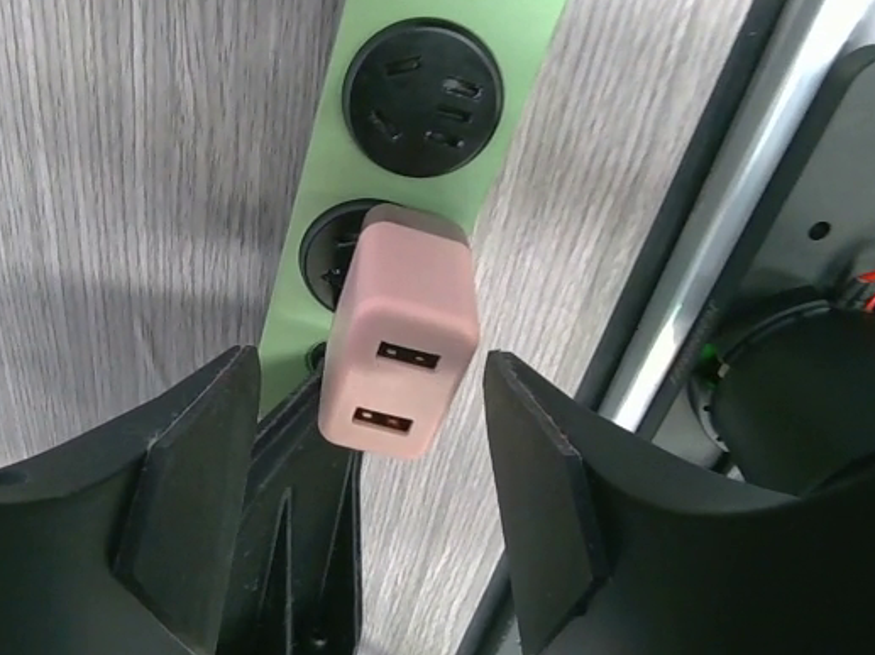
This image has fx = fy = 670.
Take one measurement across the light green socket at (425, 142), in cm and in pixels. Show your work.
Actual span ≈ 4.5 cm
Endpoints: (321, 100), (498, 172)
Span in the image = √((498 - 321)² + (172 - 100)²) = 191 px
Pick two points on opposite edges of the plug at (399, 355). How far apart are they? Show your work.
Actual span ≈ 5.6 cm
Endpoints: (374, 450), (436, 216)
Span in the image = √((436 - 374)² + (450 - 216)²) = 242 px
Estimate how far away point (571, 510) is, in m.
0.082
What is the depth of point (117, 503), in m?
0.071
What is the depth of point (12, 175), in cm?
19.3
